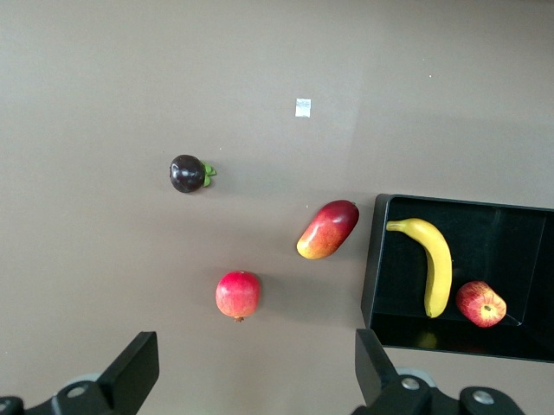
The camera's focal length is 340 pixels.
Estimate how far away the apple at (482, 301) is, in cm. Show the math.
True span ≈ 6.2 cm
Endpoints: (466, 318), (493, 291)
Apparent span = √((493 − 466)² + (318 − 291)²) = 38 px
Depth = focal length × true span ÷ apparent span = 340 × 6.2 ÷ 38 = 55.5 cm
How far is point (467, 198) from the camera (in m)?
0.58
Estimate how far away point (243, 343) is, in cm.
63.7
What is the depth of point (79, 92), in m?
0.57
